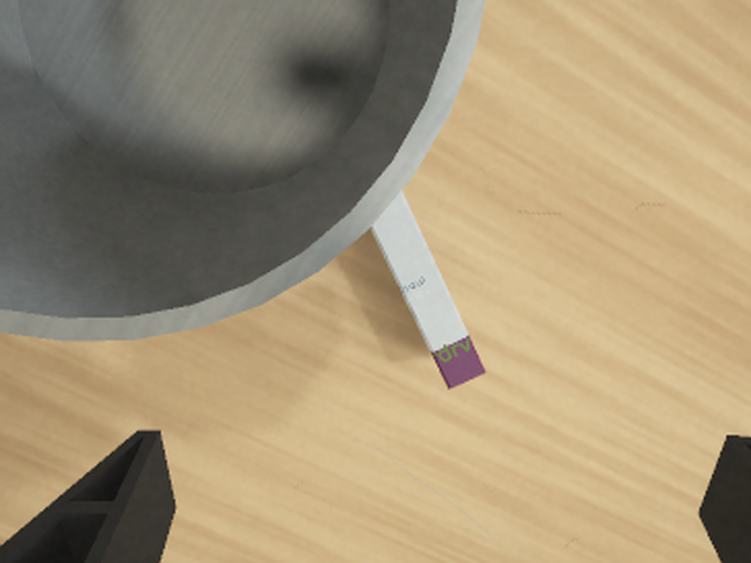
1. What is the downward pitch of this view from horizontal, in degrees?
73
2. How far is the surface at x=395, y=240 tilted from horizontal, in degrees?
1
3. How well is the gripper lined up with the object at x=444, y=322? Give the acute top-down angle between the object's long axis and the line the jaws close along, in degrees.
64
